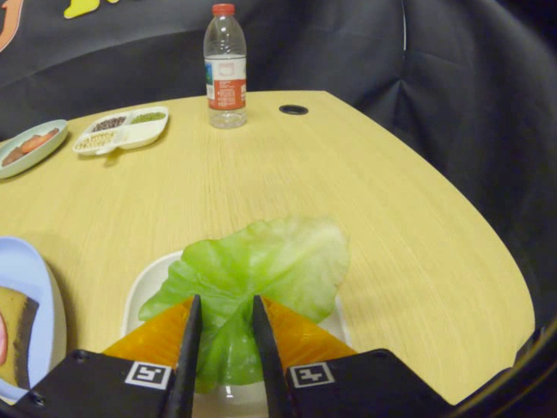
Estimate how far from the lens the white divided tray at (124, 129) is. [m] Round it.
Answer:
0.34 m
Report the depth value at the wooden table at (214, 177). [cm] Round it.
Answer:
28 cm
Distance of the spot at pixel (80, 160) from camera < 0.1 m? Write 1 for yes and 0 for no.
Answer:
0
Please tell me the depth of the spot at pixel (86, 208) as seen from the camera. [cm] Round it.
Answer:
21 cm
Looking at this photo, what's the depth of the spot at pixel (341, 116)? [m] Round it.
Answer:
0.45 m
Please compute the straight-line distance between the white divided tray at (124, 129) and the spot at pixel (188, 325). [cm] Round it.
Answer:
39 cm
